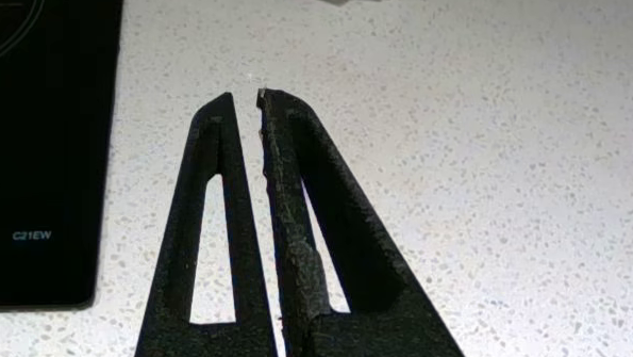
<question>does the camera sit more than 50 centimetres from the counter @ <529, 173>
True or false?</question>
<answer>False.</answer>
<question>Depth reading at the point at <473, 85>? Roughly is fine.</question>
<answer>45 centimetres.</answer>
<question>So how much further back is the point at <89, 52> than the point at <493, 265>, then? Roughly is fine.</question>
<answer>7 centimetres.</answer>
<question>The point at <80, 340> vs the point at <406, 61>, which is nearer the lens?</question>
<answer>The point at <80, 340>.</answer>
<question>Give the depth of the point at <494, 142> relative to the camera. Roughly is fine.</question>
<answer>42 centimetres.</answer>
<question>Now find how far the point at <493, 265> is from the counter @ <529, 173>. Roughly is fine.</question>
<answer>7 centimetres.</answer>
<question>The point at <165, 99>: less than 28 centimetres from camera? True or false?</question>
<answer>False.</answer>
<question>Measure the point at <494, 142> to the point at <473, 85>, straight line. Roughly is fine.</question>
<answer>5 centimetres.</answer>
